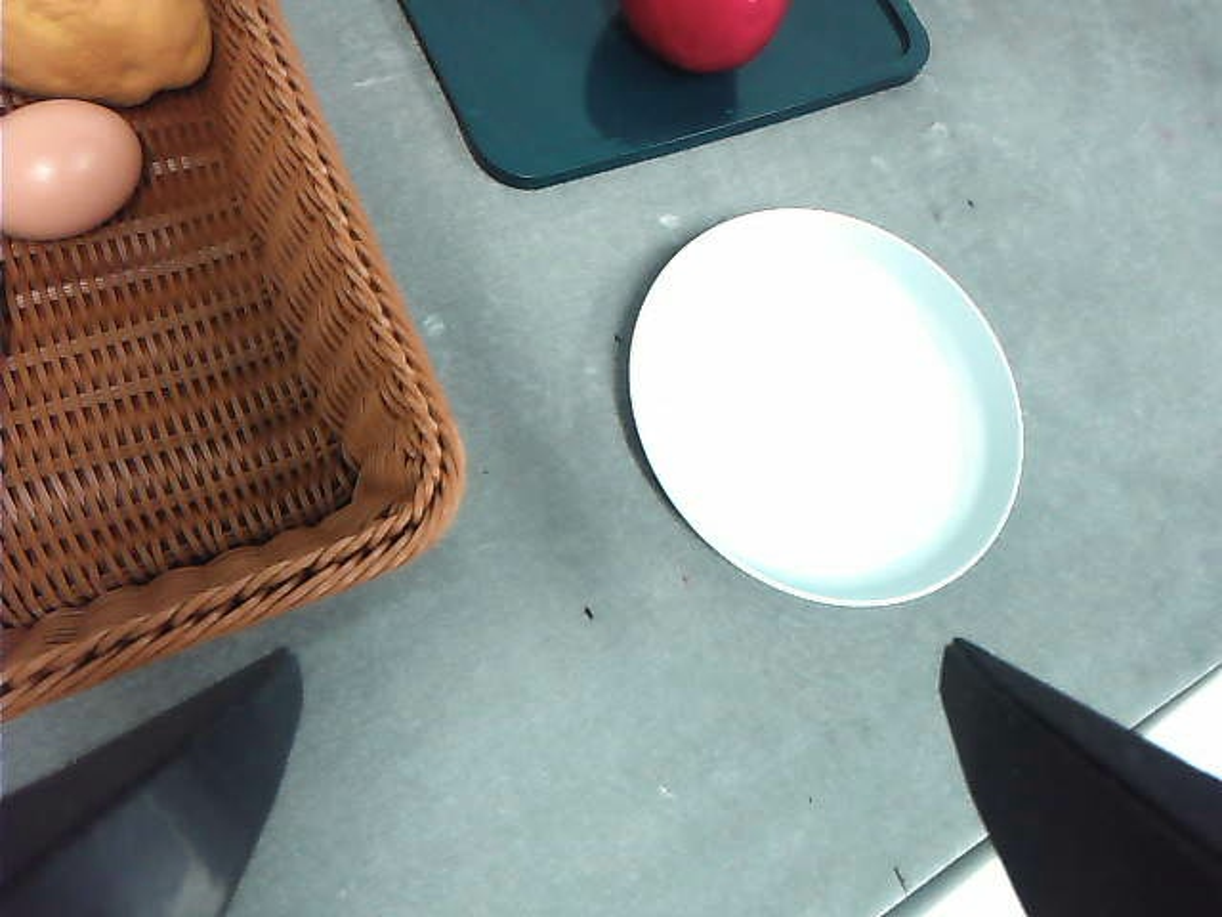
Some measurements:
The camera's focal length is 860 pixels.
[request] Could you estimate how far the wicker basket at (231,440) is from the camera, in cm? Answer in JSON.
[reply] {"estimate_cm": 33}
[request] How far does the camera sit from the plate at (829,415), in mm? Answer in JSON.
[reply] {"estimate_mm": 394}
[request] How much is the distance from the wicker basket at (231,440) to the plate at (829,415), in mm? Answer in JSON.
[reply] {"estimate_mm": 250}
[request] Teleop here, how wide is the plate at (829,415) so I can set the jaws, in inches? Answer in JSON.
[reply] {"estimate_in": 7}
